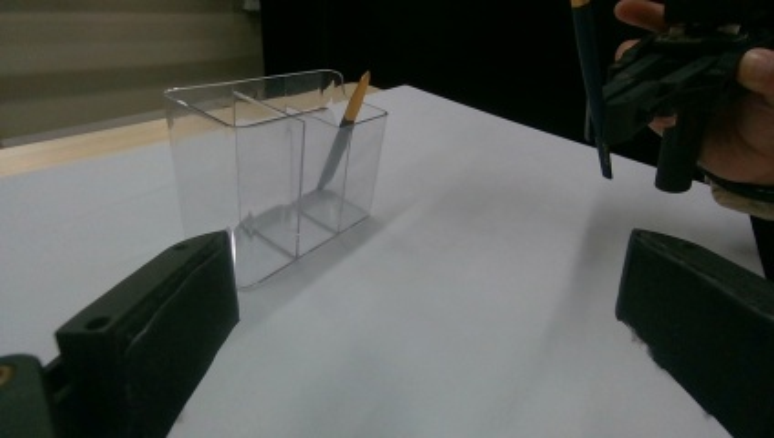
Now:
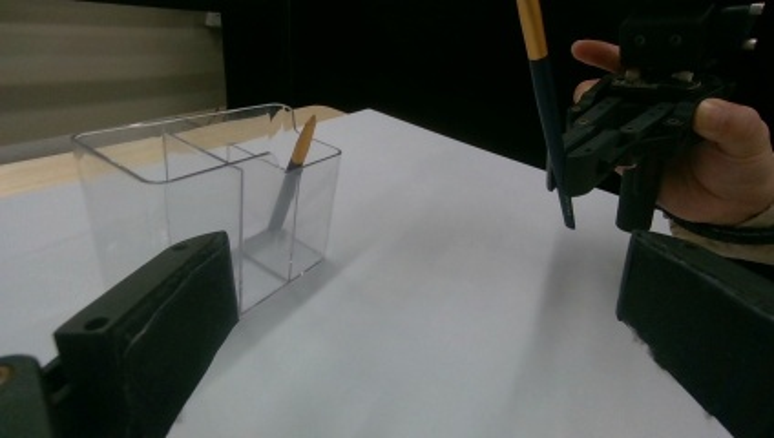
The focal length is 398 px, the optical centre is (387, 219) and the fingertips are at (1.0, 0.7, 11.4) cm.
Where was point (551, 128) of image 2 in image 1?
[592, 77]
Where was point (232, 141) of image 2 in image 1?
[290, 105]
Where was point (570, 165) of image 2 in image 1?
[609, 113]
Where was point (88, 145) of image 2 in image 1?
[175, 99]
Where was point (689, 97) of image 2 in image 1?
[733, 49]
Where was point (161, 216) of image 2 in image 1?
[233, 163]
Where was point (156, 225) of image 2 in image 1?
[229, 171]
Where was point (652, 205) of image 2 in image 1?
[693, 163]
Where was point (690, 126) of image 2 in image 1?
[734, 77]
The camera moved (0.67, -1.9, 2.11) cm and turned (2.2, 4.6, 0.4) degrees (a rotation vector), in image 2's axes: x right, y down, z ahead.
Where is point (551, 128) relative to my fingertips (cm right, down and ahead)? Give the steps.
In image 1: (592, 77)
Lens distortion: small
With the camera's turn undone = (592, 77) rotated by (-2.2, -4.6, -0.4) degrees = (550, 98)
Disparity in y = 98 - 128 = -30 px
Pixels from centre = 98 - 219 = -121 px
Depth = (focal length * move down - pixels from centre * move ahead) / disparity = (398 * (-1.9) - (-121) * 2.11) / (-30) = (-756.2 - (-255.31)) / (-30) = -500.89 / (-30) = 16.7 cm
Right of the camera = (x - centre x) * depth / focal length = (551 - 387) * 16.7 / 398 = 6.9 cm
Down from the camera = (y - centre y) * depth / focal length = (128 - 219) * 16.7 / 398 = -3.8 cm
From the fingertips = (right, down, depth) - fingertips = (6.9, -3.8, 16.7) - (1.0, 0.7, 11.4) = (5.9, -4.5, 5.3) cm
Would the fingertips close on that exact spot? no
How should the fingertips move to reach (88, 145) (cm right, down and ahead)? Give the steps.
In image 1: (175, 99)
Lens distortion: small
With the camera's turn undone = (175, 99) rotated by (-2.2, -4.6, -0.4) degrees = (134, 112)
Disparity in x = 134 - 88 = 46 px
Pixels from centre = 134 - 387 = -253 px
Depth = (focal length * move right - pixels from centre * move ahead) / disparity = (398 * 0.67 - (-253) * 2.11) / 46 = (266.66 - (-533.83)) / 46 = 800.49 / 46 = 17.4 cm
Right of the camera: about -13.3 cm
Down from the camera: about -3.3 cm
From the fingertips = (right, down, depth) - fingertips = (-13.3, -3.3, 17.4) - (1.0, 0.7, 11.4) = (-14.3, -4.0, 6.0) cm
Would the fingertips close on that exact spot? no
